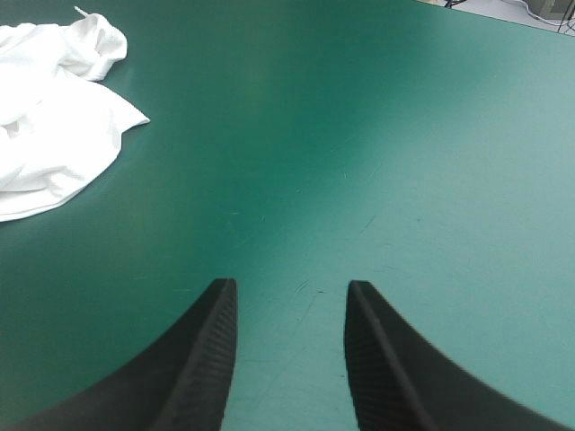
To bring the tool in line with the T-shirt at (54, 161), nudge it left.
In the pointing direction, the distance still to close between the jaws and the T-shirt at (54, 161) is 245 mm.
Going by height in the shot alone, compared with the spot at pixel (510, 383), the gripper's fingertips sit higher.
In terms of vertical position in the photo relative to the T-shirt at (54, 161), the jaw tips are further down.
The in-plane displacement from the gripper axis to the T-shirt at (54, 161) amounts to 190 mm to the left and 30 mm down.
